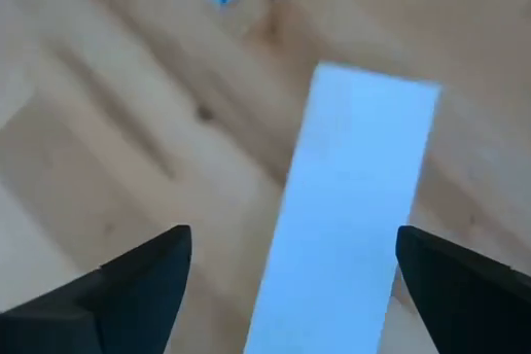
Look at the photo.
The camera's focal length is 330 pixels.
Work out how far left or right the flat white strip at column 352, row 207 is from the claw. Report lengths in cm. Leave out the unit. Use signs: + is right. 2.5
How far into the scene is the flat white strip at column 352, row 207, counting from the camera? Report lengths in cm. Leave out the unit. 14.0
